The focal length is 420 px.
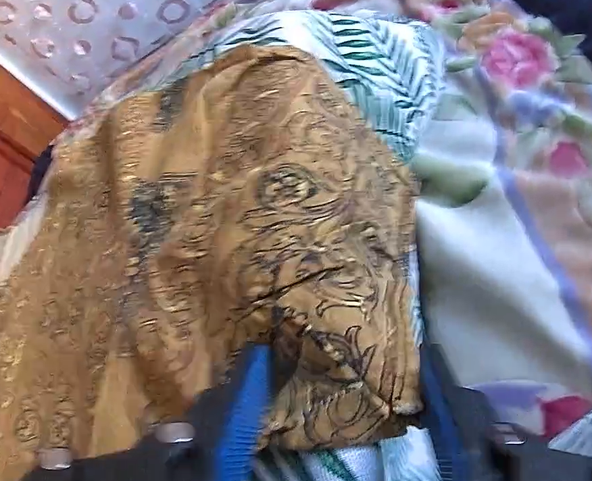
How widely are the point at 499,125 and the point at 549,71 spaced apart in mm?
117

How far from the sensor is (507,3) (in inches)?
20.62

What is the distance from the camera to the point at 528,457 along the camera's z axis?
6.2 centimetres

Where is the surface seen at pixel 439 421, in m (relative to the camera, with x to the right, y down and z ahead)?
(0.030, 0.038, 0.079)

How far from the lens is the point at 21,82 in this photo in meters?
1.791

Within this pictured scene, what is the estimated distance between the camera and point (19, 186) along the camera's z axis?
1.136 metres

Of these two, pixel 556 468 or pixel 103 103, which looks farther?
pixel 103 103

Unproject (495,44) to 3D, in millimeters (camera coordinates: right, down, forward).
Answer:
(273, -280, 497)

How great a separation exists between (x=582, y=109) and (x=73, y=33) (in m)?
2.126

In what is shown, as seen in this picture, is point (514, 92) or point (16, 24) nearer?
point (514, 92)

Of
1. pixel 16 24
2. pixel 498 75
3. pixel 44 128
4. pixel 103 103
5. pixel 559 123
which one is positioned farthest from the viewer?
pixel 44 128

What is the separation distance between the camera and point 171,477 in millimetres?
66

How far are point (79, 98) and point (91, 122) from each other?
1.029m

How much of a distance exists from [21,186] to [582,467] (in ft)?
4.789

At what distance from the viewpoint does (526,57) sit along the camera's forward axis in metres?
0.461

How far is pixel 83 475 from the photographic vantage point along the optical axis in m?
0.067

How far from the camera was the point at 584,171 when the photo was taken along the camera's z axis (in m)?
0.354
